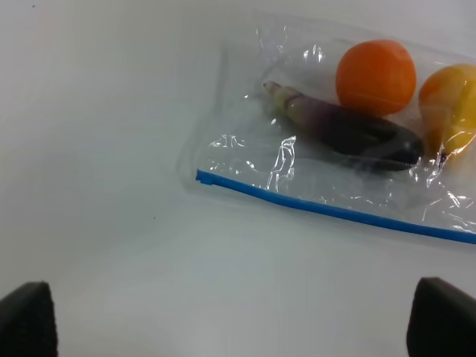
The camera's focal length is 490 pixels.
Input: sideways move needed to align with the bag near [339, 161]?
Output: Maybe 108 mm right.
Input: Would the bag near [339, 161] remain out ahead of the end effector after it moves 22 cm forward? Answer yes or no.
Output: yes
